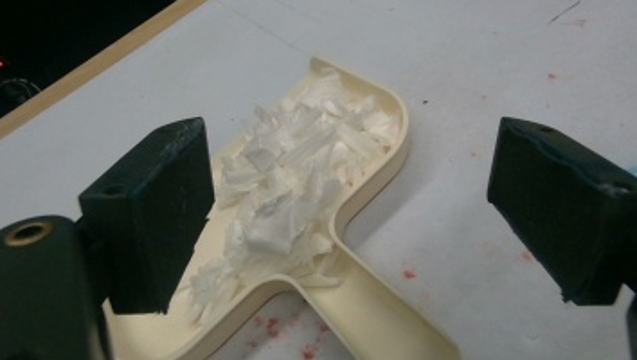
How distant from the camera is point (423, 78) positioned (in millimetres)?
221

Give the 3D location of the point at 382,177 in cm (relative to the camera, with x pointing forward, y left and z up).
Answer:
(17.8, -2.9, 0.1)

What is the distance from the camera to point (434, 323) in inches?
5.76

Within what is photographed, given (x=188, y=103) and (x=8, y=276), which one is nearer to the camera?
(x=8, y=276)

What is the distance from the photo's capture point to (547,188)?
83 millimetres

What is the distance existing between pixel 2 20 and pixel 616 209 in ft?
6.598

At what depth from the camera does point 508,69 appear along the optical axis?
204 mm

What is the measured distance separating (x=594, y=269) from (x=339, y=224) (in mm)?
107

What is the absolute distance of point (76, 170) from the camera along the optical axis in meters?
0.287

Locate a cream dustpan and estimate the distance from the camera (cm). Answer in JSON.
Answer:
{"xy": [373, 310], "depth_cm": 15.7}

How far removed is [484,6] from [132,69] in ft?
0.960

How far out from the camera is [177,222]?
8.7 centimetres

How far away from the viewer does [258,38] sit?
1.009 ft

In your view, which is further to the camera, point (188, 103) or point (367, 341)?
point (188, 103)

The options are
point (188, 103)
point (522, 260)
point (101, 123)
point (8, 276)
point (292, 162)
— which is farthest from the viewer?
point (101, 123)

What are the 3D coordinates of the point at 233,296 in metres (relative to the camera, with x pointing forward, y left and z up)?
(0.178, 0.038, -0.052)

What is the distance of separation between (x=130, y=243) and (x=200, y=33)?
315mm

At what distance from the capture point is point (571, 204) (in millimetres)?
77
